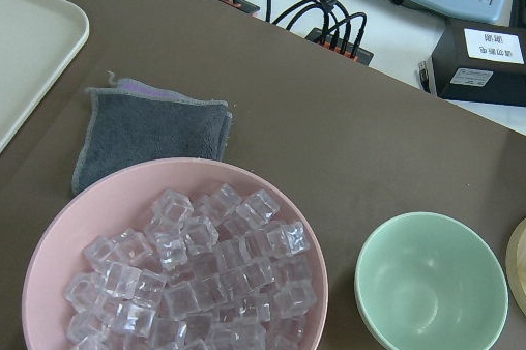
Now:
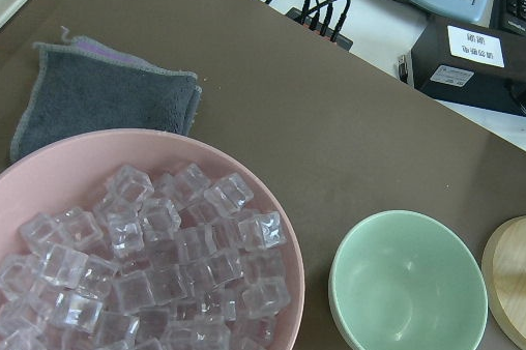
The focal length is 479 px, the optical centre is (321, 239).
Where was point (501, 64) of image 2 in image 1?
[520, 61]
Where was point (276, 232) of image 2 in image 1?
[301, 239]
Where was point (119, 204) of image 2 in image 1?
[165, 224]
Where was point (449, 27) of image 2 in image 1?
[466, 30]
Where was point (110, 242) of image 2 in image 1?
[159, 258]
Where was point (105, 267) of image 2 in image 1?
[155, 280]
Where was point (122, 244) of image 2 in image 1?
[169, 259]
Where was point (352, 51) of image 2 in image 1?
[371, 64]
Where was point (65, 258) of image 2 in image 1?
[122, 273]
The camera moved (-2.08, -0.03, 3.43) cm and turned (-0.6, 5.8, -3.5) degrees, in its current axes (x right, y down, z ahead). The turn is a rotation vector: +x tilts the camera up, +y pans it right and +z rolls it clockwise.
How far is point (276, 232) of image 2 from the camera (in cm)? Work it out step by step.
Match in image 1: (301, 239)
Lens distortion: small
Corrected for the turn = (301, 239) rotated by (0.6, -5.8, 3.5) degrees = (252, 231)
Parallax in x = 252 − 276 = -24 px
Pixels from centre = 252 − 321 = -69 px
Depth = (focal length × move right − pixels from centre × move ahead) / parallax = (479 × (-2.08) − (-69) × 3.43) / (-24) = (-996.32 − (-236.67)) / (-24) = -759.65 / (-24) = 31.7 cm
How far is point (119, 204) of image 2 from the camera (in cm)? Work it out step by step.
Match in image 1: (165, 224)
Lens distortion: small
Corrected for the turn = (165, 224) rotated by (0.6, -5.8, 3.5) degrees = (111, 207)
Parallax in x = 111 − 119 = -8 px, too small to triangulate
Depth by eye ≈ 33.1 cm
